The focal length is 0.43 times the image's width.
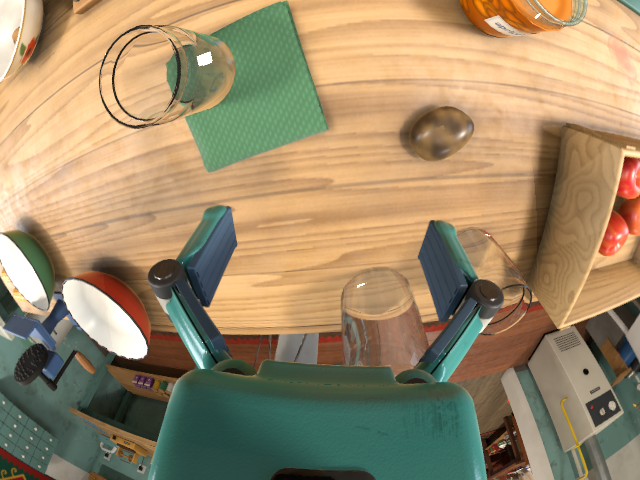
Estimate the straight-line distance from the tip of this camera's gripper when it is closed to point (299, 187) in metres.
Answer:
0.189

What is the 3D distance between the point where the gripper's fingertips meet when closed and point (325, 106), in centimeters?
18.7

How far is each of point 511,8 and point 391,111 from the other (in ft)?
0.546

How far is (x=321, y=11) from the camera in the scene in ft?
0.694

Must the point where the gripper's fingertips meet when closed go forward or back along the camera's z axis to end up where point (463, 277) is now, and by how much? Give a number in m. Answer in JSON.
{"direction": "back", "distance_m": 0.039}

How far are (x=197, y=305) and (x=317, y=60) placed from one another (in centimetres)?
26.0

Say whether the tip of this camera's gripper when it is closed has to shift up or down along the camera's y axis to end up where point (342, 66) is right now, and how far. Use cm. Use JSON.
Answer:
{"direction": "up", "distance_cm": 17.2}

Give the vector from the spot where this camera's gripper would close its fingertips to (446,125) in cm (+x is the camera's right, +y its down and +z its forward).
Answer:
(11.9, -10.8, 9.9)

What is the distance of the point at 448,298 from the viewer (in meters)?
0.101

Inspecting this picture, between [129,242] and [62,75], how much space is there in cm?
29.1

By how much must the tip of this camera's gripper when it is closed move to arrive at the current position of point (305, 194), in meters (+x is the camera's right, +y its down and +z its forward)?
(-0.022, -0.049, 0.183)

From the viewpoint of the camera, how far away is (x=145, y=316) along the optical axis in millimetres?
406

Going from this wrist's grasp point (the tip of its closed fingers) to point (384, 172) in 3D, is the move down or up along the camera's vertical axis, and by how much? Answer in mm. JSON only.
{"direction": "up", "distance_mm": 72}

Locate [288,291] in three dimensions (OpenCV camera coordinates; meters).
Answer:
(-0.046, 0.075, 0.398)

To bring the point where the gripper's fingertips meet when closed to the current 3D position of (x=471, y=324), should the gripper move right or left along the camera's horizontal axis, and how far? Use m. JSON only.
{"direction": "right", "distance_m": 0.049}

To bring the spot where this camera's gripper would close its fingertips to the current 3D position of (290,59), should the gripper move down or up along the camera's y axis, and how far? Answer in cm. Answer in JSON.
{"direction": "up", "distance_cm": 17.6}

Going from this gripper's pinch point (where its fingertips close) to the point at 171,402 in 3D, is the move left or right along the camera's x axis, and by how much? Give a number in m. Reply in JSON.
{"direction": "left", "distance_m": 0.037}

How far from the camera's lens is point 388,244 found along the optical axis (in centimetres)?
35.0

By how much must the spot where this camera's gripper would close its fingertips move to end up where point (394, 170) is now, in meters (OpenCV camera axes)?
(0.080, -0.074, 0.163)

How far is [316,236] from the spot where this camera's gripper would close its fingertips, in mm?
212
